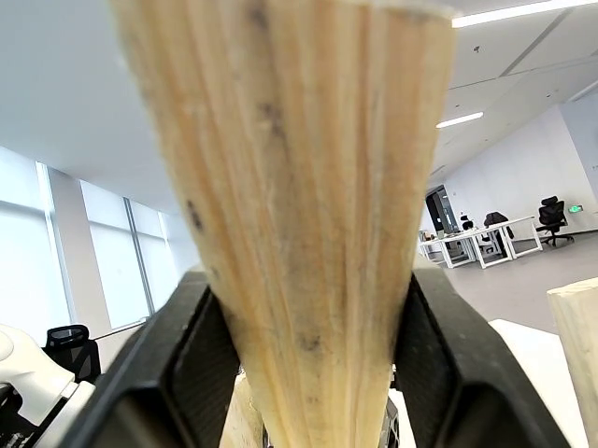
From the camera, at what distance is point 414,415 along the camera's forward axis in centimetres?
6.7

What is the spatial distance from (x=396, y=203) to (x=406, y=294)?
0.082 ft

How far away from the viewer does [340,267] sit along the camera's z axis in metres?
0.058

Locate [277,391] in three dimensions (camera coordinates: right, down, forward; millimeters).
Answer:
(-9, 43, 79)

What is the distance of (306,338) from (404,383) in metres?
0.029

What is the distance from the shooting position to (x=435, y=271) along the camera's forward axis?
0.071 meters

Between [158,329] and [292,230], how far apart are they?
35 millimetres

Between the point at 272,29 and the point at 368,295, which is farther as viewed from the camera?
the point at 368,295

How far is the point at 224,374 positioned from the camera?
0.235 feet

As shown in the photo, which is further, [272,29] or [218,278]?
[218,278]

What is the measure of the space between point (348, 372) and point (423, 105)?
0.209 ft

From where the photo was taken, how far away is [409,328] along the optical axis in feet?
0.222

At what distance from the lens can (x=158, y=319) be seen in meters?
0.061

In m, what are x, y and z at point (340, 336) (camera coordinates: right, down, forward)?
(0.007, 0.023, 0.066)

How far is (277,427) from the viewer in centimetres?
9.1

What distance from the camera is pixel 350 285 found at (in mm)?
60

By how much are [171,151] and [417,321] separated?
0.062 meters

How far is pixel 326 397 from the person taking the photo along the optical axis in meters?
0.078

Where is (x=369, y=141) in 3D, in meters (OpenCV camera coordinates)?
(0.011, -0.018, 0.051)

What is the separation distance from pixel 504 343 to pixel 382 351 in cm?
2.7
